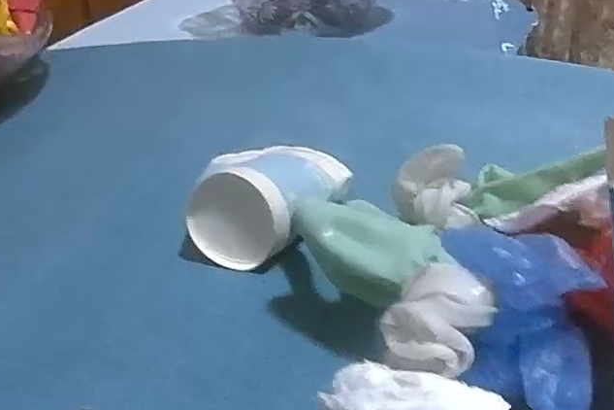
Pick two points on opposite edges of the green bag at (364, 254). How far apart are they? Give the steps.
True size ≈ 3.5 cm
Edges: (349, 295), (382, 211)
Size in pixels = √((382 − 349)² + (295 − 211)²) = 90 px
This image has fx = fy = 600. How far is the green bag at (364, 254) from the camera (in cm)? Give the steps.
Depth = focal length × true size / size in pixels = 600 × 3.5 / 90 = 23.3 cm
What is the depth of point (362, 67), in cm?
52.2
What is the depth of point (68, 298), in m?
0.285
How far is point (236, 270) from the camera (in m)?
0.298
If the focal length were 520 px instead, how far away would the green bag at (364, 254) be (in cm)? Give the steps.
Depth = focal length × true size / size in pixels = 520 × 3.5 / 90 = 20.2 cm
